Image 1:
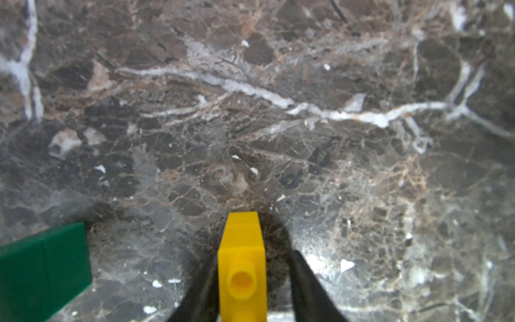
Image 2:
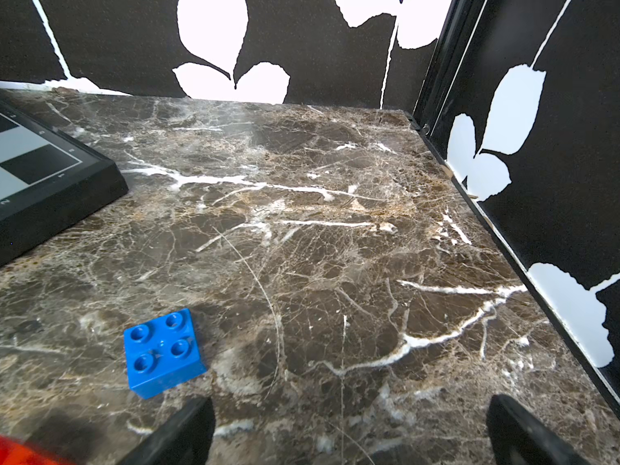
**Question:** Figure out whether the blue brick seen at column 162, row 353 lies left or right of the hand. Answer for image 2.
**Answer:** Left.

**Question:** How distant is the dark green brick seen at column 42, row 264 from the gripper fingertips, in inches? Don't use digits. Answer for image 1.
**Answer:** Four inches.

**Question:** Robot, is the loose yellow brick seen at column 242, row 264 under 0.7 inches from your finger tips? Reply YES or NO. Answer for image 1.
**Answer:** NO.

